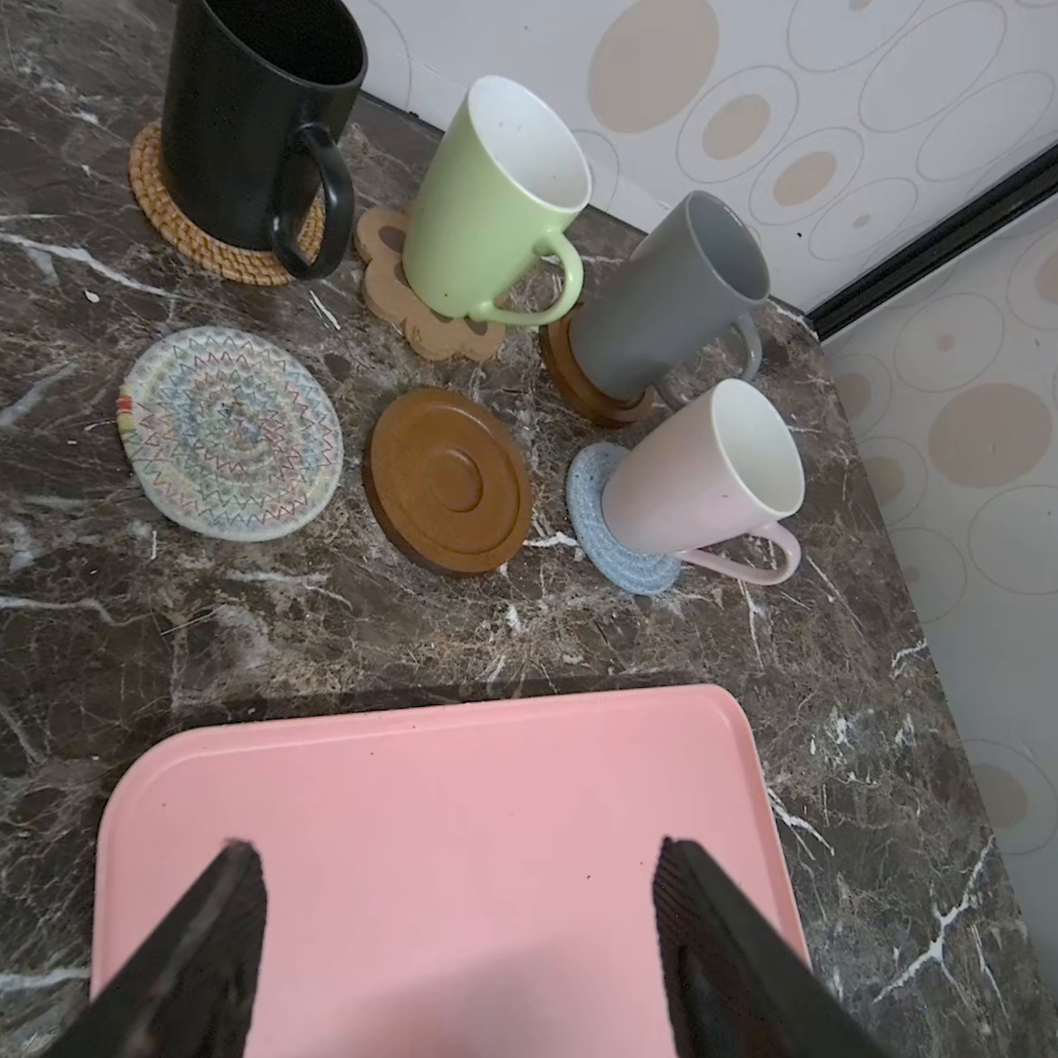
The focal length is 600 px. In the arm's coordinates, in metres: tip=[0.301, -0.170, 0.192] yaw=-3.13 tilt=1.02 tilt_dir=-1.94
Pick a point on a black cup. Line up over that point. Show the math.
Black cup: pixel (243, 147)
Going straight down, the gripper lands at: (212, 863)
Error right in the image ≈ -0.045 m (measured in the arm's xy plane; from this camera angle, the point appears right of the landing spot)
Error up in the image ≈ 0.283 m
Image right, in the arm's axes = (cos(yaw), sin(yaw)) = (cos(-3.13), sin(-3.13)) = (-1.000, -0.012)
Image up, in the arm's axes = (-sin(yaw), cos(yaw)) = (0.012, -1.000)
Move = error right · image right + error up · image up = -0.045 · (-1.000, -0.012) + 0.283 · (0.012, -1.000) = (0.048, -0.282) m
Target = tip + move = (0.301, -0.170) + (0.048, -0.282) = (0.349, -0.452) m
Distance to move = √(0.048² + (-0.282)²) = 0.286 m
Already lined up (within 0.02 m)? 0.286 ≥ 0.02, so no
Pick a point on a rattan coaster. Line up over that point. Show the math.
Rattan coaster: pixel (248, 266)
Going straight down, the gripper lands at: (212, 863)
Error right in the image ≈ -0.028 m (measured in the arm's xy plane; from this camera angle, the point appears right of the landing spot)
Error up in the image ≈ 0.275 m
Image right, in the arm's axes = (cos(yaw), sin(yaw)) = (cos(-3.13), sin(-3.13)) = (-1.000, -0.012)
Image up, in the arm's axes = (-sin(yaw), cos(yaw)) = (0.012, -1.000)
Move = error right · image right + error up · image up = -0.028 · (-1.000, -0.012) + 0.275 · (0.012, -1.000) = (0.031, -0.275) m
Target = tip + move = (0.301, -0.170) + (0.031, -0.275) = (0.332, -0.445) m
Distance to move = √(0.031² + (-0.275)²) = 0.277 m
Already lined up (within 0.02 m)? 0.277 ≥ 0.02, so no
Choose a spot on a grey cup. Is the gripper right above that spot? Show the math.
Grey cup: pixel (691, 285)
Going straight down, the gripper lands at: (212, 863)
Error right in the image ≈ 0.211 m
Error up in the image ≈ 0.297 m
Image right, in the arm's axes = (cos(yaw), sin(yaw)) = (cos(-3.13), sin(-3.13)) = (-1.000, -0.012)
Image up, in the arm's axes = (-sin(yaw), cos(yaw)) = (0.012, -1.000)
Move = error right · image right + error up · image up = 0.211 · (-1.000, -0.012) + 0.297 · (0.012, -1.000) = (-0.207, -0.300) m
Target = tip + move = (0.301, -0.170) + (-0.207, -0.300) = (0.094, -0.470) m
Distance to move = √((-0.207)² + (-0.300)²) = 0.364 m
Lined up (within 0.02 m)? 0.364 ≥ 0.02, so no
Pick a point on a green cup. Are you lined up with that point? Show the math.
Green cup: pixel (505, 188)
Going straight down, the gripper lands at: (212, 863)
Error right in the image ≈ 0.074 m
Error up in the image ≈ 0.287 m
Image right, in the arm's axes = (cos(yaw), sin(yaw)) = (cos(-3.13), sin(-3.13)) = (-1.000, -0.012)
Image up, in the arm's axes = (-sin(yaw), cos(yaw)) = (0.012, -1.000)
Move = error right · image right + error up · image up = 0.074 · (-1.000, -0.012) + 0.287 · (0.012, -1.000) = (-0.071, -0.288) m
Target = tip + move = (0.301, -0.170) + (-0.071, -0.288) = (0.230, -0.458) m
Distance to move = √((-0.071)² + (-0.288)²) = 0.297 m
Lined up (within 0.02 m)? 0.297 ≥ 0.02, so no
